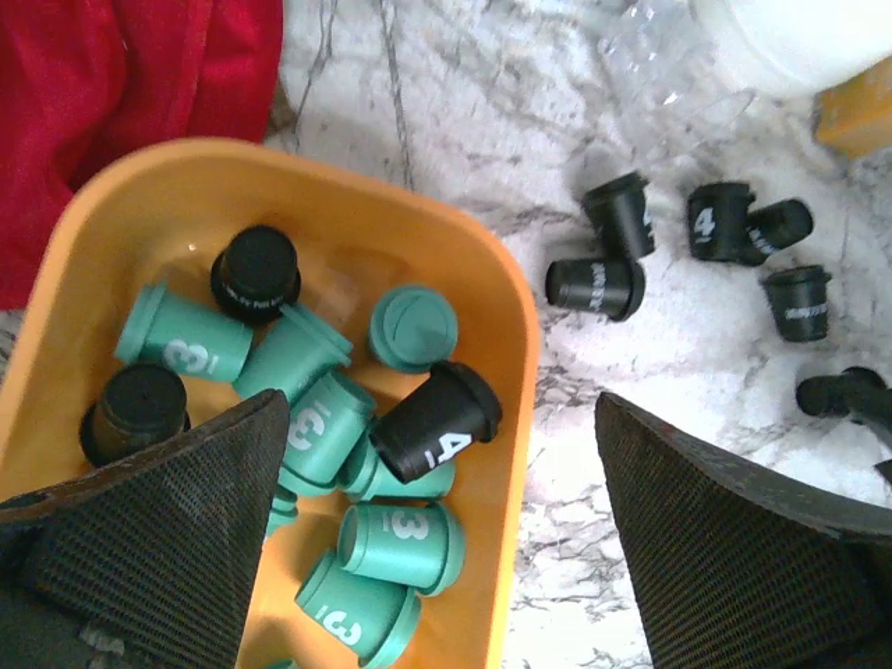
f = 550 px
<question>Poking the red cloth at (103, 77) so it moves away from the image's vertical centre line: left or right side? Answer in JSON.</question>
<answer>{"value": "right"}</answer>
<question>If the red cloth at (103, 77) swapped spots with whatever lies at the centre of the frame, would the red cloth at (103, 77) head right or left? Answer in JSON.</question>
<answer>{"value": "right"}</answer>
